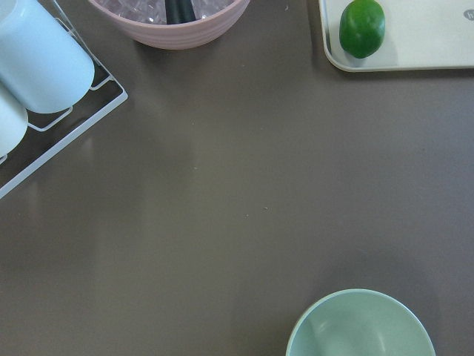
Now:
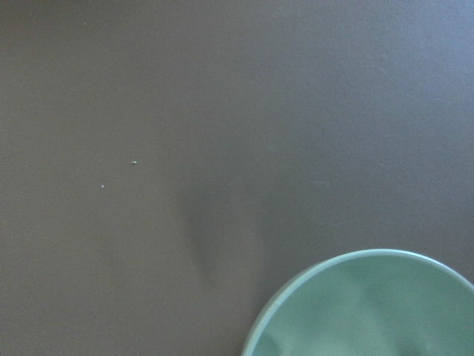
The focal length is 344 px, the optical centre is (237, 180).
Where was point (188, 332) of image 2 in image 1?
[267, 304]
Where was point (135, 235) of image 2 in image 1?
[255, 245]
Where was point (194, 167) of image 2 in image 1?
[295, 219]
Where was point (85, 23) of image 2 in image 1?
[261, 128]
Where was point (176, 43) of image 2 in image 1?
[304, 151]
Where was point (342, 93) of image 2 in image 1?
[390, 203]
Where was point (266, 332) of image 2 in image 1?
[309, 318]
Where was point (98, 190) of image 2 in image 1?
[244, 216]
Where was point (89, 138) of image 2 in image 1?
[247, 188]
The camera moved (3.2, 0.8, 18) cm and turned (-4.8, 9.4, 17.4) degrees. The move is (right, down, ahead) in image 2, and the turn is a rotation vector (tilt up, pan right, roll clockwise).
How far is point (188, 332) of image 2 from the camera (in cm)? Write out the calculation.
In image 1: (267, 304)
Lens distortion: small
Without the rotation = (267, 304) rotated by (4.8, -9.4, -17.4) degrees = (242, 266)
Shift in y = 266 - 332 = -66 px
Pixels from centre = 266 - 180 = 86 px
Depth = (focal length * move down - pixels from centre * move ahead) / shift = (344 * 0.8 - 86 * 18) / (-66) = (275.2 - 1548) / (-66) = -1272.8 / (-66) = 19.3 cm
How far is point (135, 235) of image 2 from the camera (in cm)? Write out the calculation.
In image 1: (255, 245)
Lens distortion: small
Without the rotation = (255, 245) rotated by (4.8, -9.4, -17.4) degrees = (213, 216)
Shift in x = 213 - 135 = 78 px
Pixels from centre = 213 - 237 = -24 px
Depth = (focal length * move right - pixels from centre * move ahead) / shift = (344 * 3.2 - (-24) * 18) / 78 = (1100.8 - (-432)) / 78 = 1532.8 / 78 = 19.7 cm
